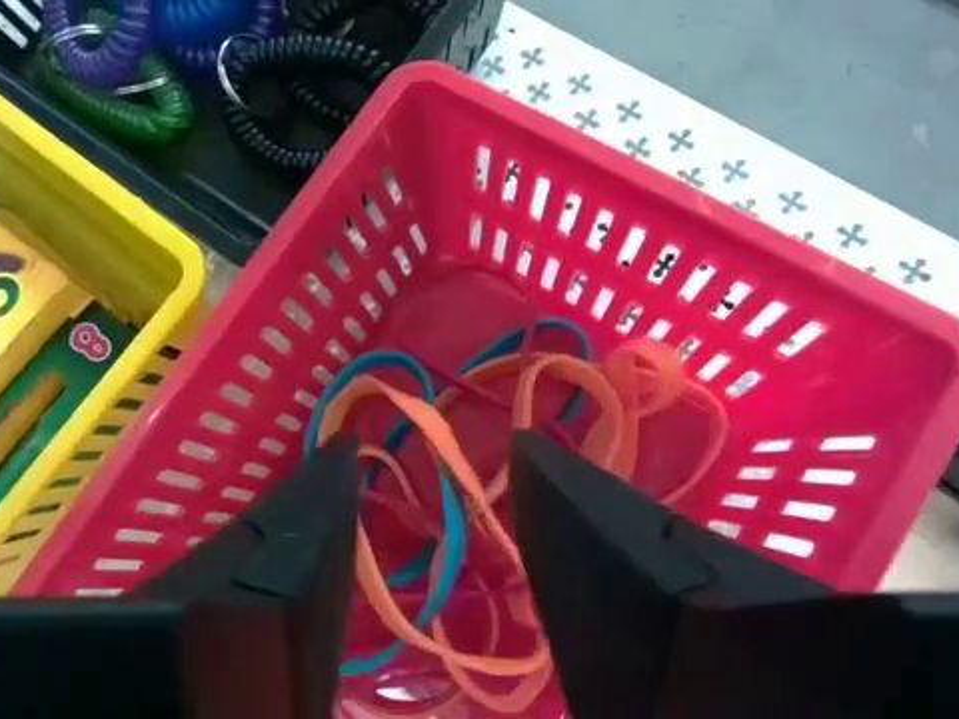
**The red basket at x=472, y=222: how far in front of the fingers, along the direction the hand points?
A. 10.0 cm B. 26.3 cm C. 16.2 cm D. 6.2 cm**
D

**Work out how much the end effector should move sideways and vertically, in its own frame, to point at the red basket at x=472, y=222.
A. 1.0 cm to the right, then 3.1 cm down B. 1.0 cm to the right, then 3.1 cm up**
B

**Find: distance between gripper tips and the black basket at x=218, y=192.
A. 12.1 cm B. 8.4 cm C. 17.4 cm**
A

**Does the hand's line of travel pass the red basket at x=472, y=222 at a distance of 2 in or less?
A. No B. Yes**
B

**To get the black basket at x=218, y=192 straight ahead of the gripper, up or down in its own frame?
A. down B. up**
B

